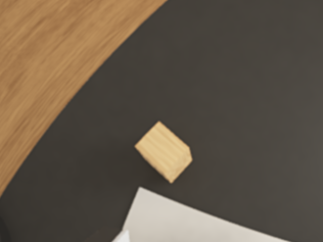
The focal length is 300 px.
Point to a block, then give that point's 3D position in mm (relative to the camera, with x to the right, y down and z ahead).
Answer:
(164,151), at (3, 27, 265)

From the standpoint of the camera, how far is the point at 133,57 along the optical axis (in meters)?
0.363

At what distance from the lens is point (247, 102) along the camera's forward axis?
1.044ft

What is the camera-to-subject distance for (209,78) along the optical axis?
33.7 cm

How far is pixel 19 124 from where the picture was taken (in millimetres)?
1218

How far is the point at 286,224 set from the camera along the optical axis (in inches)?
10.37

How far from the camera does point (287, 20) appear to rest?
35.4cm

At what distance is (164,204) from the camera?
289 mm

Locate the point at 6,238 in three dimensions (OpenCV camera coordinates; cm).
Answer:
(-18.3, 12.6, 29.6)

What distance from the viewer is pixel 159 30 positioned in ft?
1.226
